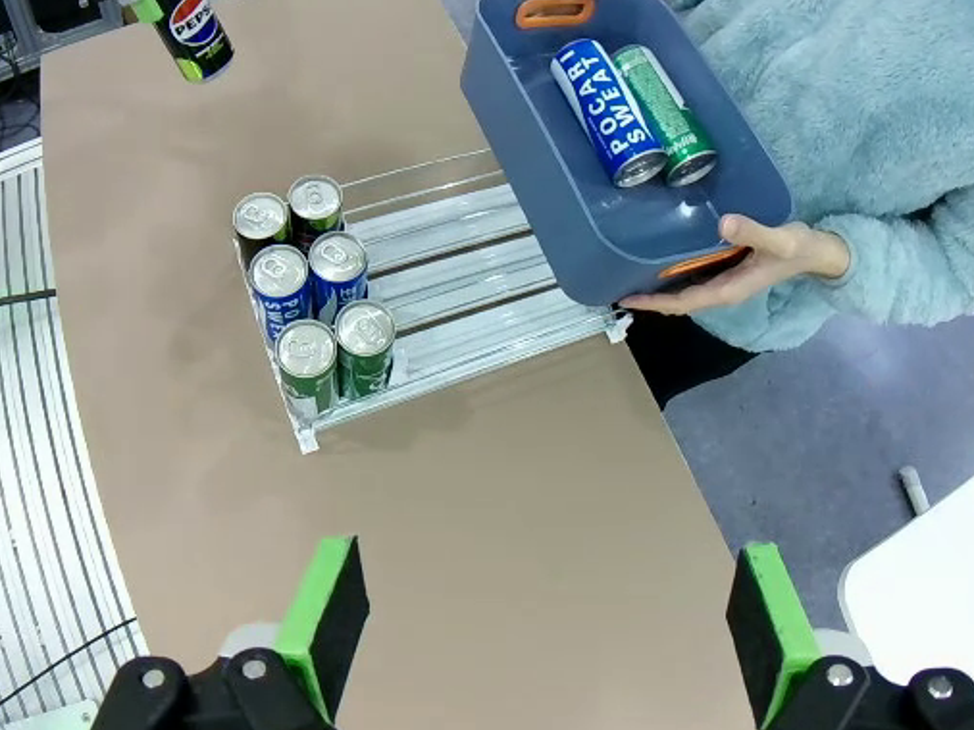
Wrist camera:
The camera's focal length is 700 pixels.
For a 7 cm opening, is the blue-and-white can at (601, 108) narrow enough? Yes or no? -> Yes
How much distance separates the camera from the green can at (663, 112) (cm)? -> 56.9 cm
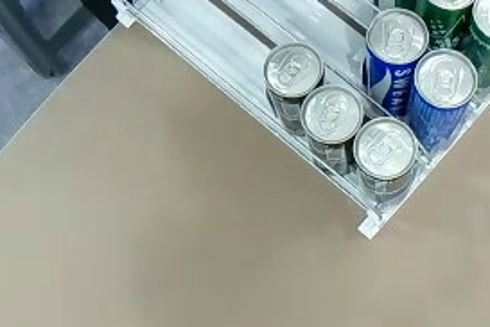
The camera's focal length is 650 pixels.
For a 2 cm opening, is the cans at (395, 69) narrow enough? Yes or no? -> No
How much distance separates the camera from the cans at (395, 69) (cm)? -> 52.3 cm
